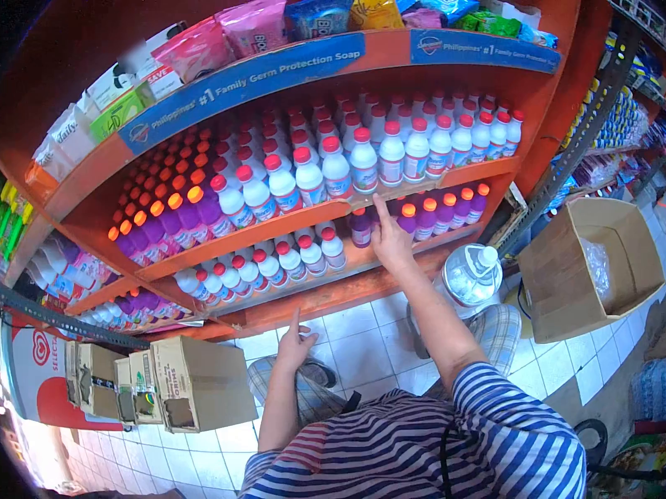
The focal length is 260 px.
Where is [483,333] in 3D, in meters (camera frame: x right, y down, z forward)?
(0.330, 0.187, 0.470)

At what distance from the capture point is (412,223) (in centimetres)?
62.9

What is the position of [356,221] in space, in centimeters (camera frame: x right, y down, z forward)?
(6.0, -7.2, 64.9)

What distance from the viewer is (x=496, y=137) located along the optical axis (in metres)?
0.385

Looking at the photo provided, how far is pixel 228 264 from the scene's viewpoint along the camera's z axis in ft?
2.017

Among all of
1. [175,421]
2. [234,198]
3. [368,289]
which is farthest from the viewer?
[368,289]

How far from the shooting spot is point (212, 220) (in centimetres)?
40.2

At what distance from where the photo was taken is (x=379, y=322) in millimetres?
963

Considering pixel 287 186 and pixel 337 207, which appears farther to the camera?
pixel 337 207

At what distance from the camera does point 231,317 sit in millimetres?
934

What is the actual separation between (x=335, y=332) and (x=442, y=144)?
0.787 m

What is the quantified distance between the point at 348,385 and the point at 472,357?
67.0 cm

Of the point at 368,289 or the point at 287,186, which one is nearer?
the point at 287,186

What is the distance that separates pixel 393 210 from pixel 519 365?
876 mm

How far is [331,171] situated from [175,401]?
2.537 ft

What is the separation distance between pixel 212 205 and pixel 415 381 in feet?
2.853

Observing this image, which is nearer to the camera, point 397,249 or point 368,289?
point 397,249

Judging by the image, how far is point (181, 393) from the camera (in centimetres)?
56.3

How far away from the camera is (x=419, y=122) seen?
14.01 inches

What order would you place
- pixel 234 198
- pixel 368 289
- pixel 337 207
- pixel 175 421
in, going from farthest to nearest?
pixel 368 289 → pixel 175 421 → pixel 337 207 → pixel 234 198

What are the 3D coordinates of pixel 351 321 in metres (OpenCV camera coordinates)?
(0.071, 0.285, 0.986)

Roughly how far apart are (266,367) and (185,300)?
30.9 centimetres

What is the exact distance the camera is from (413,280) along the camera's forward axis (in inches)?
16.81
